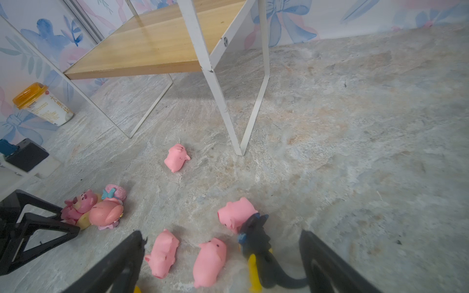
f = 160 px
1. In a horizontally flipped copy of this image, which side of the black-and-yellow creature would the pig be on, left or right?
right
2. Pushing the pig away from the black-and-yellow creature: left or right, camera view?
left
